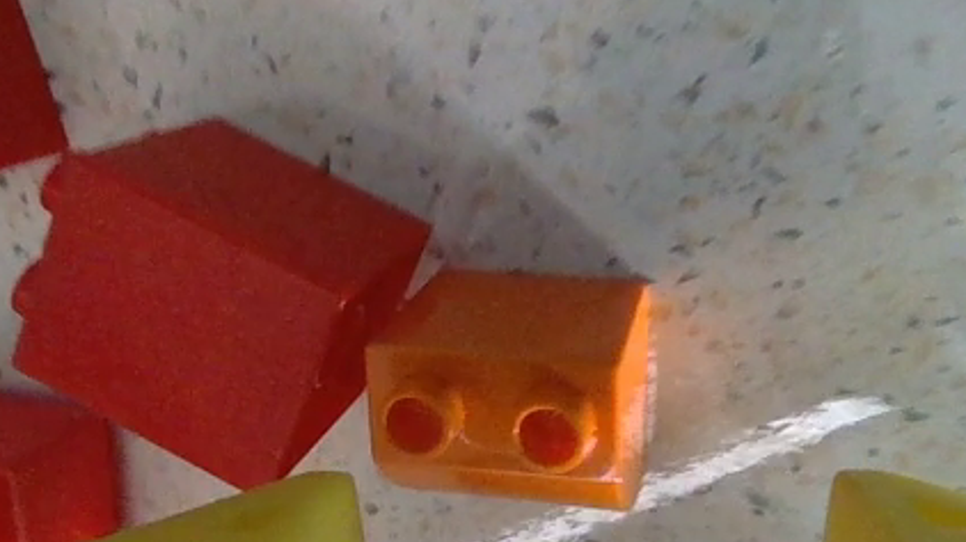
**A person faces the camera. To push the orange two-stud brick seen at (x=516, y=385) toward the red block seen at (x=209, y=303), which way should they slide it, their left or right?**
Right

**Assuming the lens faces north, is the red block seen at (x=209, y=303) east or west of the orange two-stud brick seen at (x=516, y=385)?**
West

